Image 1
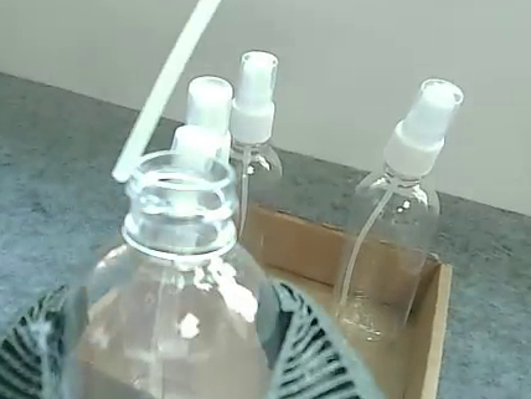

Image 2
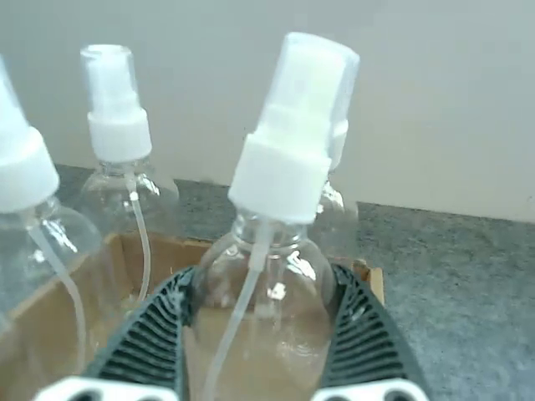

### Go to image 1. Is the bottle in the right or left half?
right

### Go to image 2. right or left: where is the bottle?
left

